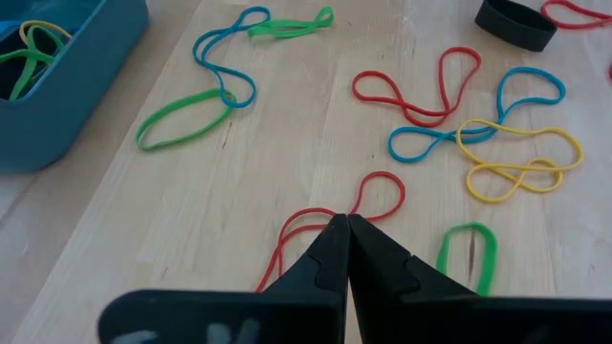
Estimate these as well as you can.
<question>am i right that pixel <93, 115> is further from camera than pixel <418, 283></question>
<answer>Yes</answer>
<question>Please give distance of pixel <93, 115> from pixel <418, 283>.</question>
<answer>26.4 cm</answer>
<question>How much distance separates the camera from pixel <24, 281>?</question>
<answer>17.9 cm</answer>
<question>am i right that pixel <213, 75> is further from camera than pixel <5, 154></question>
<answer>Yes</answer>
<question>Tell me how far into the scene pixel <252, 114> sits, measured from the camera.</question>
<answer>22.9 cm</answer>
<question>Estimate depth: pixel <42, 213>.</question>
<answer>19.8 cm</answer>
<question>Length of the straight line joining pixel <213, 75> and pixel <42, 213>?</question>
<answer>15.1 cm</answer>
